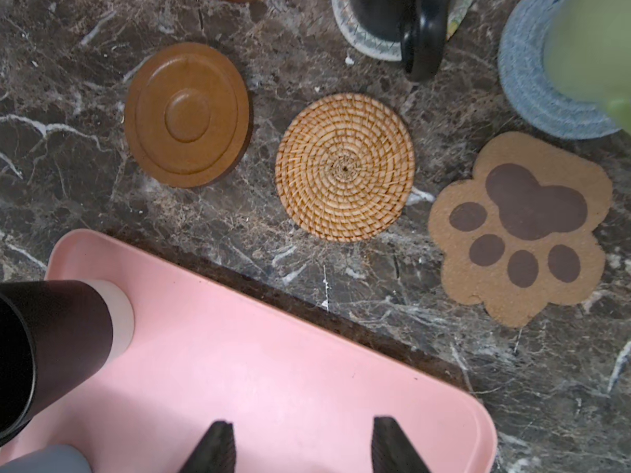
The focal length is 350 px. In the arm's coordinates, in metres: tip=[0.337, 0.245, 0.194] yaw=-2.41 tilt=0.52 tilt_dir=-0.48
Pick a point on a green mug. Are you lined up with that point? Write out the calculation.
Green mug: at (615, 38)
Spot straight below the gripper: (346, 312)
Offset right in the image: about 0.135 m
Offset up in the image: about 0.143 m
Image right, in the arm's axes = (cos(yaw), sin(yaw)) = (cos(-2.41), sin(-2.41)) = (-0.744, -0.668)
Image up, in the arm's axes = (-sin(yaw), cos(yaw)) = (0.668, -0.744)
Move = offset right * image right + offset up * image up = 0.135 * (-0.744, -0.668) + 0.143 * (0.668, -0.744) = (-0.005, -0.197) m
Goal = tip + move = (0.337, 0.245) + (-0.005, -0.197) = (0.332, 0.048) m
Length of the move = sqrt((-0.005)^2 + (-0.197)^2) = 0.197 m
Lined up (within 0.02 m)? 0.197 >= 0.02, so no
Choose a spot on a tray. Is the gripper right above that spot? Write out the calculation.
Tray: at (292, 362)
Spot straight below the gripper: (346, 312)
Offset right in the image: about -0.043 m
Offset up in the image: about -0.037 m
Image right, in the arm's axes = (cos(yaw), sin(yaw)) = (cos(-2.41), sin(-2.41)) = (-0.744, -0.668)
Image up, in the arm's axes = (-sin(yaw), cos(yaw)) = (0.668, -0.744)
Move = offset right * image right + offset up * image up = -0.043 * (-0.744, -0.668) + (-0.037) * (0.668, -0.744) = (0.007, 0.056) m
Goal = tip + move = (0.337, 0.245) + (0.007, 0.056) = (0.344, 0.301) m
Length of the move = sqrt(0.007^2 + 0.056^2) = 0.056 m
Lined up (within 0.02 m)? 0.056 >= 0.02, so no
